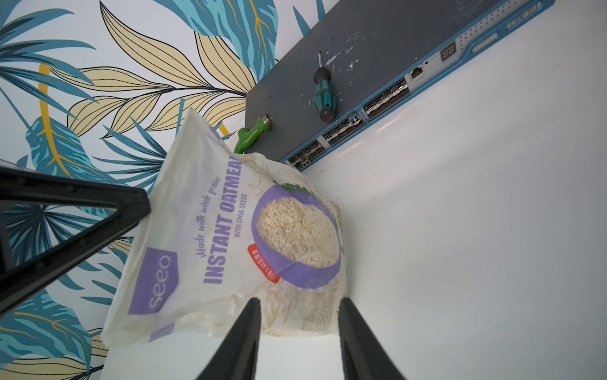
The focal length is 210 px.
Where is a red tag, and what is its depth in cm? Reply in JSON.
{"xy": [264, 264], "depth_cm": 15.9}
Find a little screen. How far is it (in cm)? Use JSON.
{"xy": [448, 51], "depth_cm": 25.1}
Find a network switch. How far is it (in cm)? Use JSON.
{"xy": [378, 43], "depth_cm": 30.8}
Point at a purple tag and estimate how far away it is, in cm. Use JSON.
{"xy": [153, 282], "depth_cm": 11.8}
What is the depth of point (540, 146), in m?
0.187
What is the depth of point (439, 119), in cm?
25.3
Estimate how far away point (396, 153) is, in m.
0.271
